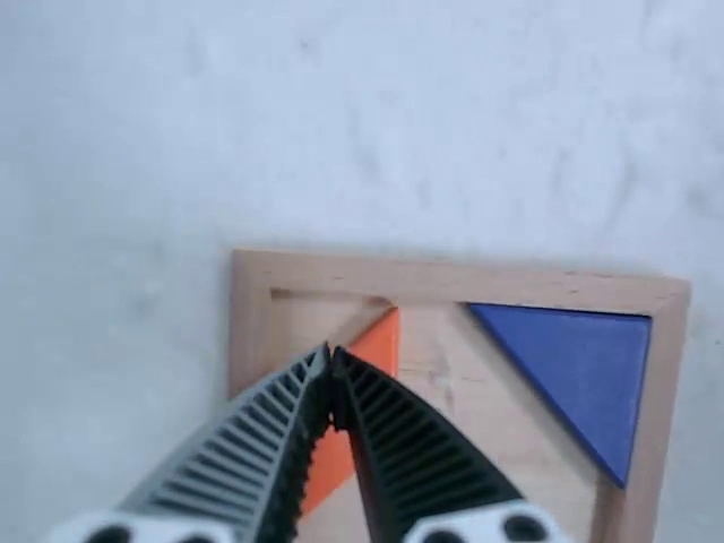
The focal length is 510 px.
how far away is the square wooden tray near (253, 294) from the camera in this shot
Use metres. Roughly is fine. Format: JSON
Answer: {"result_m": 0.14}
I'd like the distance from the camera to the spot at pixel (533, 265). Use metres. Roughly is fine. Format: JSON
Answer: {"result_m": 0.14}
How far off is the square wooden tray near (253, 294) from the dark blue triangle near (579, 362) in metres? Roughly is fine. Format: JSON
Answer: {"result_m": 0.09}
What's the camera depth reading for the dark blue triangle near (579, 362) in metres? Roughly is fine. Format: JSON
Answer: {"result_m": 0.13}
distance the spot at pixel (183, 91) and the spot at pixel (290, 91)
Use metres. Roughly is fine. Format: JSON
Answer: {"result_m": 0.03}
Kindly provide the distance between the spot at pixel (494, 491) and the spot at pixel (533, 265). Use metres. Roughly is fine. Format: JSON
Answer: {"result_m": 0.07}
